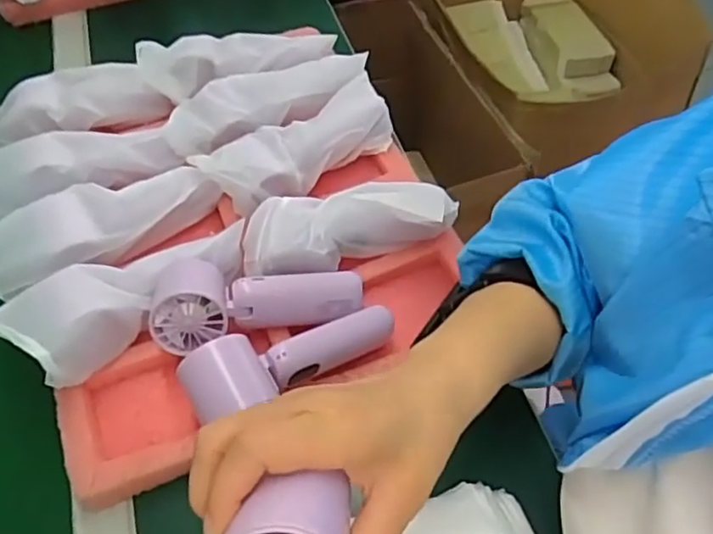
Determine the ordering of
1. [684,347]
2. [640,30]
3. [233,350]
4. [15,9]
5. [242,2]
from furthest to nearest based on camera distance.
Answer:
[640,30] → [242,2] → [15,9] → [233,350] → [684,347]

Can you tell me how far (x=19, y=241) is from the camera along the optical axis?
1.605 feet

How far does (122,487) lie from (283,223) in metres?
0.22

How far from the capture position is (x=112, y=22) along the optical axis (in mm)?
821

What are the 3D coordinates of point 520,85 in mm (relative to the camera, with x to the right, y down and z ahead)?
(387, -428, 1490)

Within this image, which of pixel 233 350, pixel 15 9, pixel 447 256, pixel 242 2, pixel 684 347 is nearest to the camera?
pixel 684 347

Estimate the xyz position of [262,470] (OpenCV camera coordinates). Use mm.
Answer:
(-38, 83, 258)

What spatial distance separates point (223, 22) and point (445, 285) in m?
0.57

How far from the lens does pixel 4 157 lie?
0.54 meters

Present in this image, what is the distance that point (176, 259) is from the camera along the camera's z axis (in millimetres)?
485

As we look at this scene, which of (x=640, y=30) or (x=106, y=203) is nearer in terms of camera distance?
(x=106, y=203)

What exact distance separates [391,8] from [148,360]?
0.97 meters

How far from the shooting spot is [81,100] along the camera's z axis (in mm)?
598

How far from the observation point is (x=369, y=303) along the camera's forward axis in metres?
0.52

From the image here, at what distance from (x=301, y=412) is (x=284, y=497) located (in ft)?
0.12

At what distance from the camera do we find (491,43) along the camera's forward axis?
1.43 m

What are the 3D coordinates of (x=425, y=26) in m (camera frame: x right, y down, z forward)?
(0.131, -0.455, 1.197)

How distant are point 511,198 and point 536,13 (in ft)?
3.94

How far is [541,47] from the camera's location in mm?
1453

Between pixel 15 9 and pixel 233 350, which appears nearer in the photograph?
pixel 233 350

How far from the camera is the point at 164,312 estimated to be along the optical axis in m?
0.44

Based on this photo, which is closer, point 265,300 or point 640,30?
point 265,300

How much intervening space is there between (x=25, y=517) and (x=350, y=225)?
0.35m
